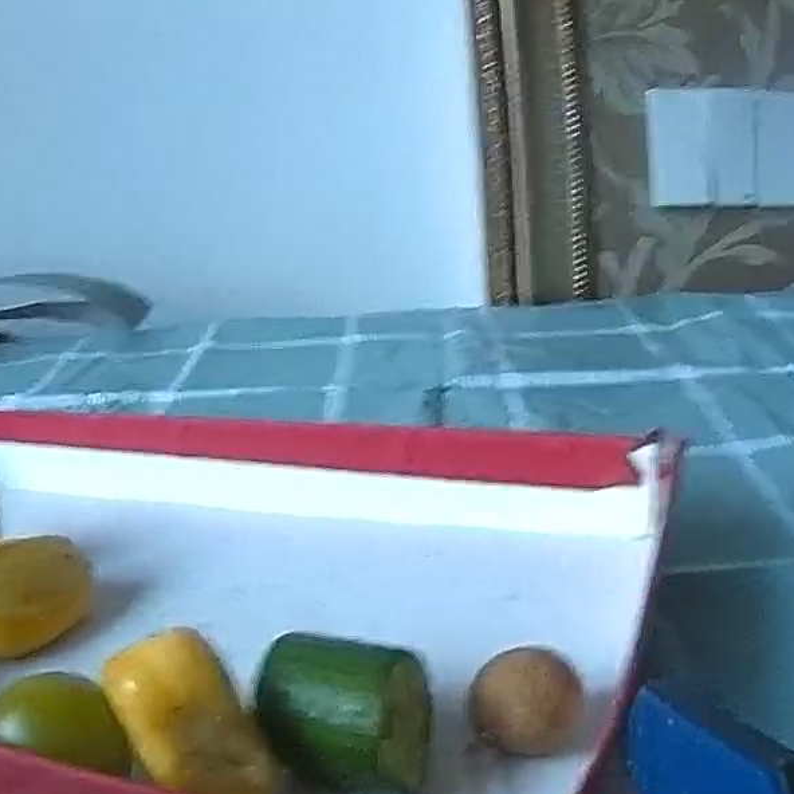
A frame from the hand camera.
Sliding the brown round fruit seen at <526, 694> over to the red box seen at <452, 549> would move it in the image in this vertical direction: up.
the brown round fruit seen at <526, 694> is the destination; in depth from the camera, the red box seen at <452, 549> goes closer
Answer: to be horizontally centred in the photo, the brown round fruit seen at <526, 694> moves left.
